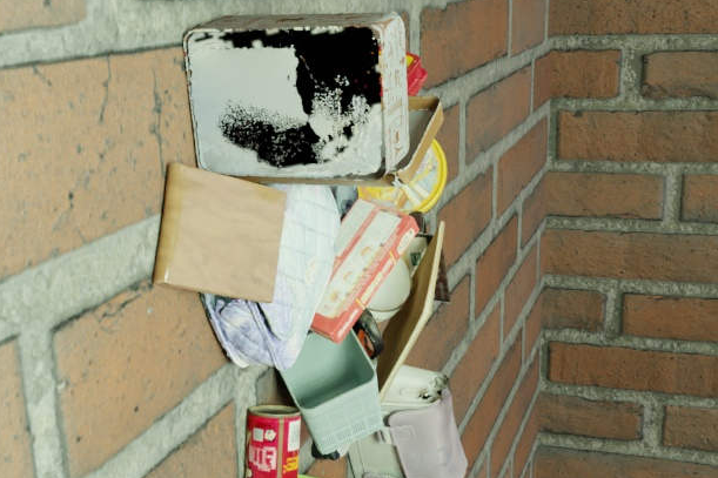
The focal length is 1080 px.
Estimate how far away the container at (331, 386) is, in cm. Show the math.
Edge pixels: (309, 333), (362, 439)
Actual size ≈ 12.8 cm
Size in the image = √((362 - 309)² + (439 - 333)²) = 119 px
Distance = focal length · actual size / size in the image = 1080 · 12.8 / 119 = 116.2 cm
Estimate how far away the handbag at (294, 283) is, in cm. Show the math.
Edge pixels: (310, 185), (237, 367)
Actual size ≈ 18.8 cm
Size in the image = √((310 - 237)² + (367 - 185)²) = 196 px
Distance = focal length · actual size / size in the image = 1080 · 18.8 / 196 = 103.6 cm
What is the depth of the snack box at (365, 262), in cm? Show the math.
Edge pixels: (394, 209), (312, 330)
Actual size ≈ 15.2 cm
Size in the image = √((394 - 312)² + (330 - 209)²) = 146 px
Distance = focal length · actual size / size in the image = 1080 · 15.2 / 146 = 112.4 cm
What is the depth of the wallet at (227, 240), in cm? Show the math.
Edge pixels: (227, 176), (211, 293)
Actual size ≈ 10.0 cm
Size in the image = √((227 - 211)² + (293 - 176)²) = 118 px
Distance = focal length · actual size / size in the image = 1080 · 10.0 / 118 = 91.5 cm
